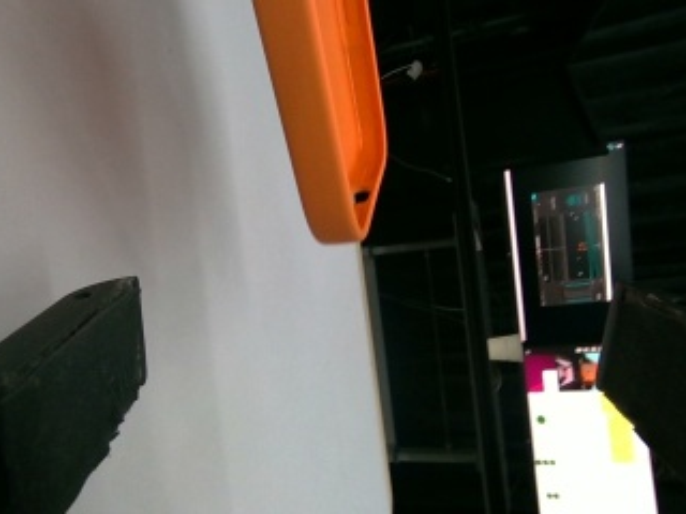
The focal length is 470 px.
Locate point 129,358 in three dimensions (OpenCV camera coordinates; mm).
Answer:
(-37, 18, 79)

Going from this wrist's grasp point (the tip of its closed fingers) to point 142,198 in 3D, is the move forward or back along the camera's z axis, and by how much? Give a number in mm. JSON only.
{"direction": "forward", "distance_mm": 44}

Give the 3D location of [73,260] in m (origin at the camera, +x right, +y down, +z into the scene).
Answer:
(-0.076, 0.001, 0.127)

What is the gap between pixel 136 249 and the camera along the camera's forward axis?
0.15 meters

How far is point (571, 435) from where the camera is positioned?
1.48 metres

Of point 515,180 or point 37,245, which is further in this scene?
point 515,180

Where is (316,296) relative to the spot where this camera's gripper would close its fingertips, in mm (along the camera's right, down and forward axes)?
(-22, 19, 192)

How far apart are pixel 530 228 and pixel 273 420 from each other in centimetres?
137.3

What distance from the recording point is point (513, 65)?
1.39m

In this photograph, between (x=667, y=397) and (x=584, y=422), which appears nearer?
(x=667, y=397)

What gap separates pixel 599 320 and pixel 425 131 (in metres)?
0.79

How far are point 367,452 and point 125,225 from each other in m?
0.29

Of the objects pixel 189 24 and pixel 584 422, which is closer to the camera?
pixel 189 24

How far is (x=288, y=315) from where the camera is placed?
0.26 meters

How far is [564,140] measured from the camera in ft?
4.47

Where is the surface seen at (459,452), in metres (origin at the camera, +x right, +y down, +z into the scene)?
(0.441, 0.744, 1.782)

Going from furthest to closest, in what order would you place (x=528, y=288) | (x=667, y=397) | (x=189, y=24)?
(x=528, y=288) → (x=189, y=24) → (x=667, y=397)

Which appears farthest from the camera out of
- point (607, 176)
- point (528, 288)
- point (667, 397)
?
point (528, 288)

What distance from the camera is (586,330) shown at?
4.784 ft

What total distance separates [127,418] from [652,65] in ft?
6.20

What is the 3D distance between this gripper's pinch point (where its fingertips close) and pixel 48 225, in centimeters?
8.4

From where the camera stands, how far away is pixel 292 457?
246mm

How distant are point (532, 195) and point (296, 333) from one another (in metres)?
1.32

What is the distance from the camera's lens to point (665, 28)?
59.83 inches

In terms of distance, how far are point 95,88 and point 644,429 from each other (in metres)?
0.16

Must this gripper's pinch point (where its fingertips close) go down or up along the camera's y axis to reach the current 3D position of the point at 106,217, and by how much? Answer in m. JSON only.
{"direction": "up", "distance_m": 0.019}

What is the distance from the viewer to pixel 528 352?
1.49 meters
